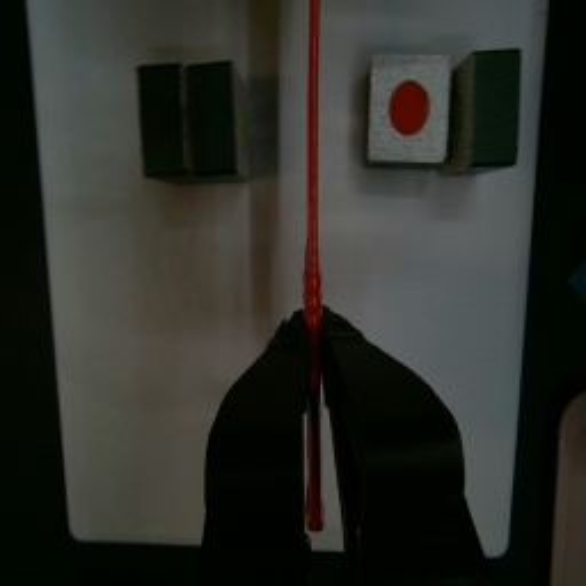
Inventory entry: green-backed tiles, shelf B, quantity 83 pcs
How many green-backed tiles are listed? The entry lists 83 pcs of green-backed tiles.
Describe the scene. A black gripper holds a thin red stick over a white surface with rounded corners. Beyond it are small dark green blocks on the left and right, and the right group includes a pale tile face with a red dot. The lighting is dim and the surroundings are dark.
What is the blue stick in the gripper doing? The stick is red, not blue; it's held between the jaws.
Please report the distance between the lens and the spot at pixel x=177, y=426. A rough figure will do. It's about 22 cm away.
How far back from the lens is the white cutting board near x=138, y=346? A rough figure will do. Roughly 22 cm from the viewpoint.
